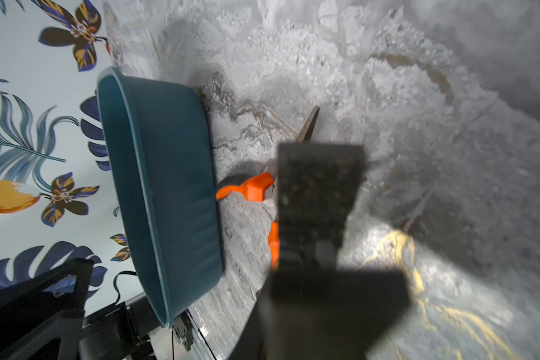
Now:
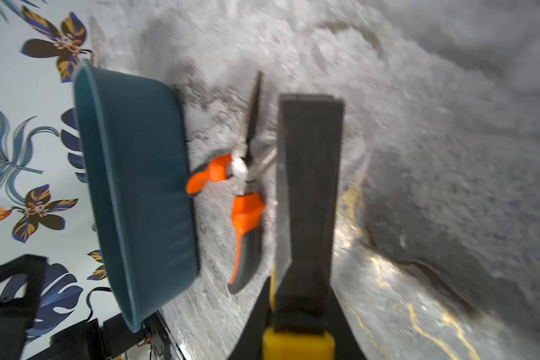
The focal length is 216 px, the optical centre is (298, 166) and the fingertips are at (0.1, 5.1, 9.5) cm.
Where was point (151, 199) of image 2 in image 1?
[181, 207]
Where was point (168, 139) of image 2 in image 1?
[196, 147]
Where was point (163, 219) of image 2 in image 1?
[191, 226]
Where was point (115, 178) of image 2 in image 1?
[148, 190]
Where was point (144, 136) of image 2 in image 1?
[171, 146]
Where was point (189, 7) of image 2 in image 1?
[217, 11]
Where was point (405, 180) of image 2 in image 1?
[466, 234]
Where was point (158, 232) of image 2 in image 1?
[186, 239]
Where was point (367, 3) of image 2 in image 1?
[439, 41]
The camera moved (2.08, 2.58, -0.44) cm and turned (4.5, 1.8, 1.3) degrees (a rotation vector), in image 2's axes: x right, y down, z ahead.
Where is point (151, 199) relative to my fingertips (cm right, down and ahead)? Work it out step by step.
Match in image 1: (181, 207)
Lens distortion: small
Without the rotation = (181, 207) rotated by (-4.5, -1.8, -1.3) degrees = (171, 229)
Shift in y = 229 - 199 = 30 px
Pixels from centre = 229 - 166 = 63 px
Depth = (focal length * move down - pixels from centre * move ahead) / shift = (216 * 2.58 - 63 * (-0.44)) / 30 = (557.28 - (-27.72)) / 30 = 585 / 30 = 19.5 cm
Right of the camera: about -13.2 cm
Down from the camera: about 2.8 cm
From the fingertips = (right, down, depth) - fingertips = (-13.2, 2.8, 19.5) - (0.1, 5.1, 9.5) = (-13.3, -2.3, 10.0) cm
Between the fingers? no
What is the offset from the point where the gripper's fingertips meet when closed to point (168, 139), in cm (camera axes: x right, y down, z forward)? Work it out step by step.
Match in image 1: (196, 147)
Lens distortion: small
Without the rotation = (196, 147) rotated by (-4.5, -1.8, -1.3) degrees = (188, 166)
Shift in y = 166 - 139 = 27 px
Pixels from centre = 166 - 166 = 0 px
Depth = (focal length * move down - pixels from centre * move ahead) / shift = (216 * 2.58 - 0 * (-0.44)) / 27 = (557.28 - 0) / 27 = 557.28 / 27 = 20.6 cm
Right of the camera: about -12.4 cm
Down from the camera: about -2.4 cm
From the fingertips = (right, down, depth) - fingertips = (-12.4, -2.4, 20.6) - (0.1, 5.1, 9.5) = (-12.5, -7.5, 11.1) cm
Between the fingers? no
